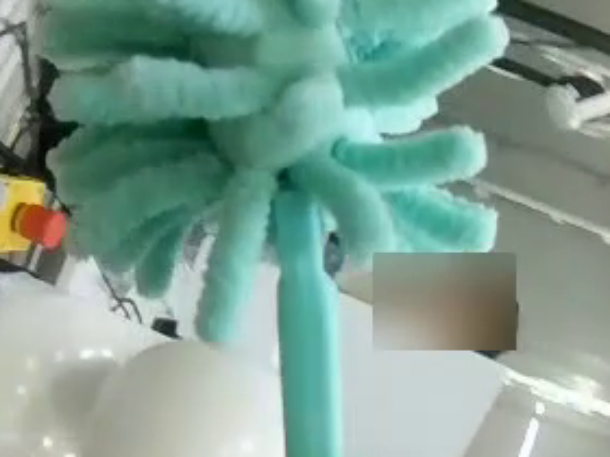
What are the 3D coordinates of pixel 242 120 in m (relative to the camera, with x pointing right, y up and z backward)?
(-0.010, 0.018, -0.131)

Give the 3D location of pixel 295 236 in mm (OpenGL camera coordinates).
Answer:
(-2, -1, -128)

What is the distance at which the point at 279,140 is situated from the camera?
12.9 centimetres

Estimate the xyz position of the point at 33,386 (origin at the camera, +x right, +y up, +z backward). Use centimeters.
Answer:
(-14.2, -8.0, -39.0)

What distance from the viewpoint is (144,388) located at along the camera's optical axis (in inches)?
14.40

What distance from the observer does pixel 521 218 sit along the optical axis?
2.848 meters

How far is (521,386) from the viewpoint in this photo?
275.9 centimetres

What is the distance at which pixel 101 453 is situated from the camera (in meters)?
0.357

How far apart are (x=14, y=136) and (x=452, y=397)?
546mm

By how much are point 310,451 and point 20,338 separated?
311 mm

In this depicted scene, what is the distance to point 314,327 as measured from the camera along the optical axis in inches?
4.92

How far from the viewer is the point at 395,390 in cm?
85.3

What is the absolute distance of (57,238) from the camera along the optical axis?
0.739 m

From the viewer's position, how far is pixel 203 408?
1.173 ft
